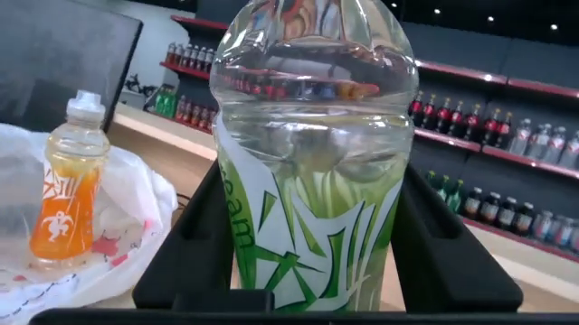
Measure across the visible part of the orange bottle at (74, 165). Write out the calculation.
Actual span ≈ 21.6 cm
Edge pixels: (58, 260), (87, 93)
Apparent span = sqrt((87 - 58)^2 + (260 - 93)^2) = 169 px
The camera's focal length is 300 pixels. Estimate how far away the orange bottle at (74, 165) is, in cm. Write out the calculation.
Depth = focal length * actual span / apparent span = 300 * 21.6 / 169 = 38.3 cm
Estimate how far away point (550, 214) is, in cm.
144.3
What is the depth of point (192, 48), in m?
1.947
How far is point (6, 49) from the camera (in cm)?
59.1
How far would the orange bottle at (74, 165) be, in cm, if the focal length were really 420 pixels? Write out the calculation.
Depth = focal length * actual span / apparent span = 420 * 21.6 / 169 = 53.7 cm
